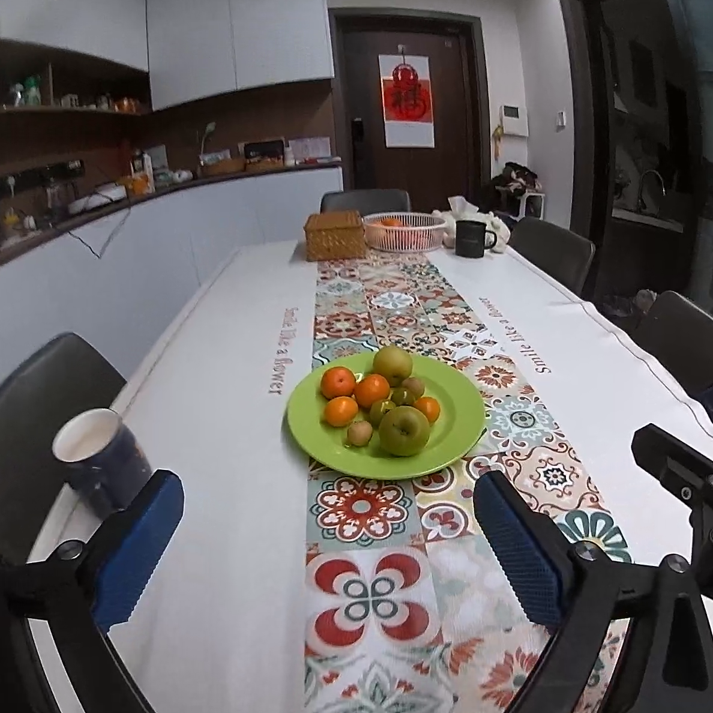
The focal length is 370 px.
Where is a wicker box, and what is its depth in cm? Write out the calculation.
Position in the image: (333, 234)
Edges: (305, 237), (363, 233)
Apparent size = √((363 - 305)² + (237 - 233)²) = 58 px
True size ≈ 15.3 cm
Depth = focal length × true size / apparent size = 370 × 15.3 / 58 = 97.6 cm
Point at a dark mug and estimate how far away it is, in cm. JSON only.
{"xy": [120, 462], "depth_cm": 29.5}
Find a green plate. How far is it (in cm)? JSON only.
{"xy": [460, 424], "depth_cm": 37.5}
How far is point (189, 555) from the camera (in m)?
0.28
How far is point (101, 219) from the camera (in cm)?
106.6
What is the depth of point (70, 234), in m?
0.91
